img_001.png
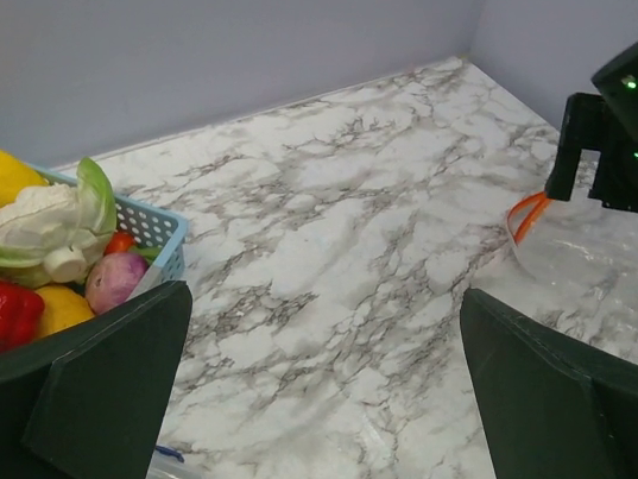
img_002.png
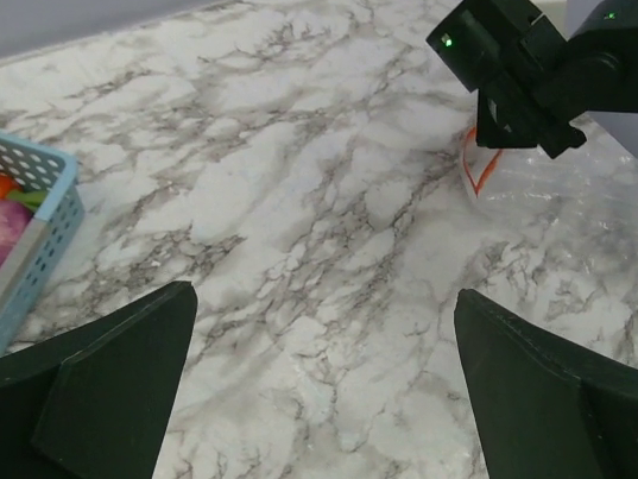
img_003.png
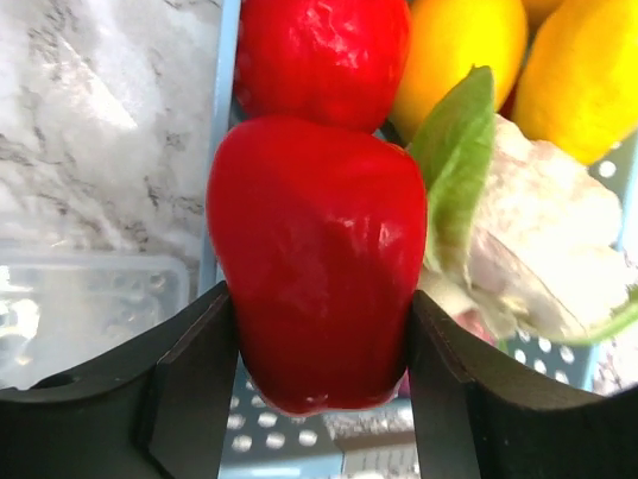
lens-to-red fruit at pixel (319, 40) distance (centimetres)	17.0
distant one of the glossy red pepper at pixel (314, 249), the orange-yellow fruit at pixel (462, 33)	orange-yellow fruit
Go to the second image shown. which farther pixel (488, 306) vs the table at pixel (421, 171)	table at pixel (421, 171)
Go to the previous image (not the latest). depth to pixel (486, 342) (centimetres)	11.4
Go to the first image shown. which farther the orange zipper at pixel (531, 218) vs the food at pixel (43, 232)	orange zipper
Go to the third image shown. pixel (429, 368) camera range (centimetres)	10.2
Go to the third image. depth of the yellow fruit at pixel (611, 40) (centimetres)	17.4
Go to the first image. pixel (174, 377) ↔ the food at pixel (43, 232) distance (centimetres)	34.4
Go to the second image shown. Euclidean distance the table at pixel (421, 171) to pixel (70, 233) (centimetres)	39.1
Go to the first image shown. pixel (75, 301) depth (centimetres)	44.5
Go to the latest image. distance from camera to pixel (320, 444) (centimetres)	20.4
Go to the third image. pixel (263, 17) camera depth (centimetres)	17.3
